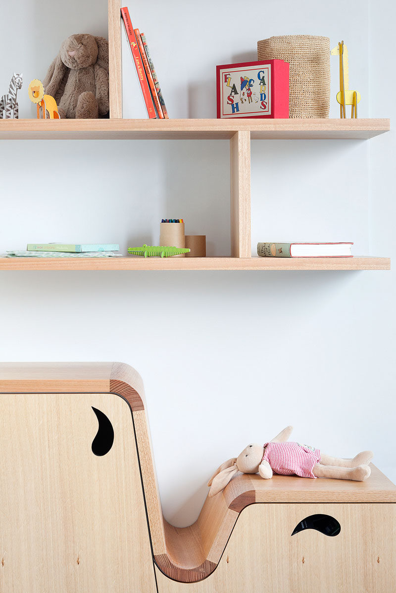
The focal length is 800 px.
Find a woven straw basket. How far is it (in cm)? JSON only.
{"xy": [303, 71], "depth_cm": 181.4}
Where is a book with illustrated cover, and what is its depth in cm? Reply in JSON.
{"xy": [139, 63], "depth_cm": 176.5}
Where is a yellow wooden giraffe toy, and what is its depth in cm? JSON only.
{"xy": [344, 82], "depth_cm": 184.0}
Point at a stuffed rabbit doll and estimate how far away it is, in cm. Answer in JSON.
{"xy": [289, 463], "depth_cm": 177.9}
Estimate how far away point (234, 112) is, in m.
1.814
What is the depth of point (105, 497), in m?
1.679
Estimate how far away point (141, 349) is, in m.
1.998
